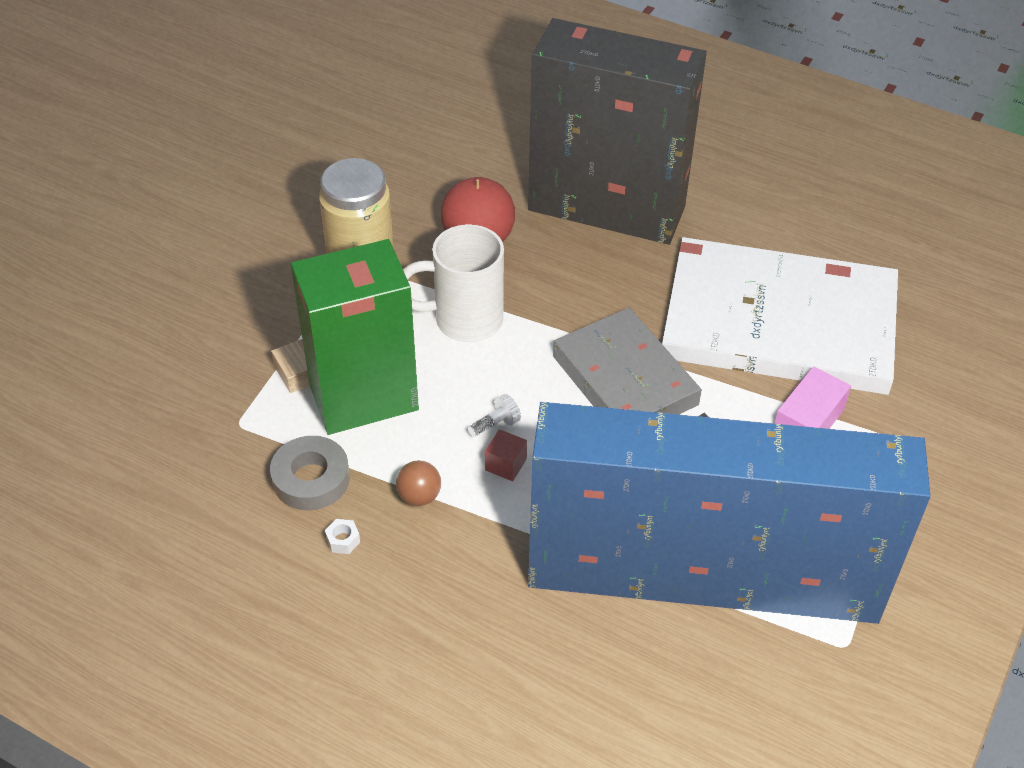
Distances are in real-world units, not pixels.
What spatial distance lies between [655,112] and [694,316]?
7.78 inches

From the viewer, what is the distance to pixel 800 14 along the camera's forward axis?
2879 mm

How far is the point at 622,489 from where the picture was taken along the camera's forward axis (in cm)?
104.6

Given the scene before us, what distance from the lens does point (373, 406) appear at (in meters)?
1.261

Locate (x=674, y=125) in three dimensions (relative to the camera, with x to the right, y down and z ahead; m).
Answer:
(0.154, -0.245, 1.320)

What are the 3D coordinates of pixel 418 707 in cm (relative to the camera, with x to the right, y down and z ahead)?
(-7.4, 25.5, 109.4)

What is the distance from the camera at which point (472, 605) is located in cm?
115.5

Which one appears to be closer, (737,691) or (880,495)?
(880,495)

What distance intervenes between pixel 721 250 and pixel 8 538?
72.7cm

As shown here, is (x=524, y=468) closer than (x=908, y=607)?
No

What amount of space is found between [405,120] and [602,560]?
2.135 feet

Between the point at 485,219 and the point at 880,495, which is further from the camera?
the point at 485,219

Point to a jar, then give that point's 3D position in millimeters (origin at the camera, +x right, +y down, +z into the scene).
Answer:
[354,204], at (-147, -168, 1301)

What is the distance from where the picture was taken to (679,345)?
1317mm

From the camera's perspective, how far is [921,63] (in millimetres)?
2774

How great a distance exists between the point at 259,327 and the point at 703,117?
566 mm

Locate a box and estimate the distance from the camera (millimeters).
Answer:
[722, 511], 1052 millimeters

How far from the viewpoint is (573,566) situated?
113.3cm

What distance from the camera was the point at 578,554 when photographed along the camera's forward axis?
1.119 meters
